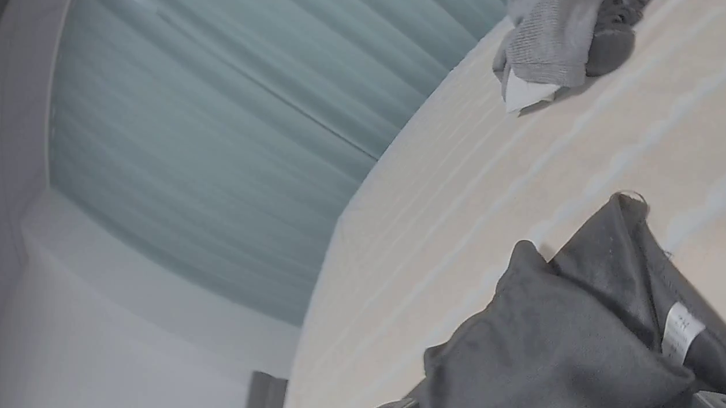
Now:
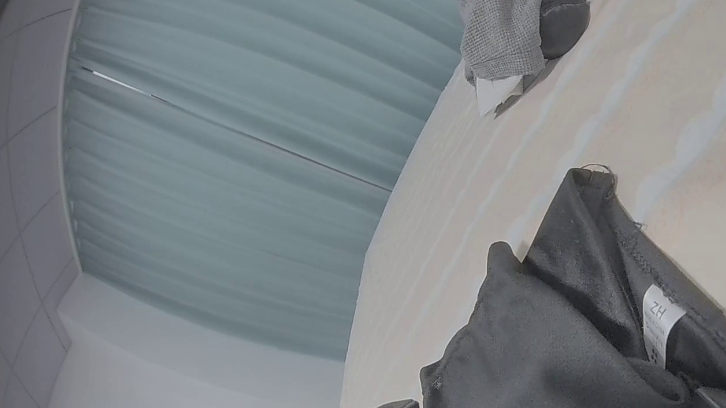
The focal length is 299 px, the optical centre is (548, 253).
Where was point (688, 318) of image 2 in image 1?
[707, 332]
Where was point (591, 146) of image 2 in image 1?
[626, 173]
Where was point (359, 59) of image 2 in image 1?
[373, 21]
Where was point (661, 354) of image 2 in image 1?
[680, 357]
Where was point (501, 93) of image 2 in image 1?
[533, 96]
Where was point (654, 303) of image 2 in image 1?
[678, 317]
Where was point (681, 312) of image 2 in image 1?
[702, 327]
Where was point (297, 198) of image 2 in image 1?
[279, 149]
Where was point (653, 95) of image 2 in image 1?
[692, 143]
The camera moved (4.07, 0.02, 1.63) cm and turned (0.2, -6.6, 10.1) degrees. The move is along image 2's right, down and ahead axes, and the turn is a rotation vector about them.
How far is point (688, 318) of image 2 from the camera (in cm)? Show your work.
Match in image 1: (707, 332)
Lens distortion: too large to triangulate
Depth ≈ 9.4 cm
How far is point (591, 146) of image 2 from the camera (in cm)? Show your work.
Match in image 1: (626, 173)
Lens distortion: small
With the camera's turn undone = (626, 173) rotated by (-0.2, 6.6, -10.1) degrees = (648, 155)
Shift in x = 648 - 591 = 57 px
Pixels from centre = 648 - 548 = 100 px
Depth = (focal length · move right - pixels from centre · move ahead) / shift = (299 · 4.07 - 100 · 1.63) / 57 = (1216.93 - 163) / 57 = 1053.93 / 57 = 18.5 cm
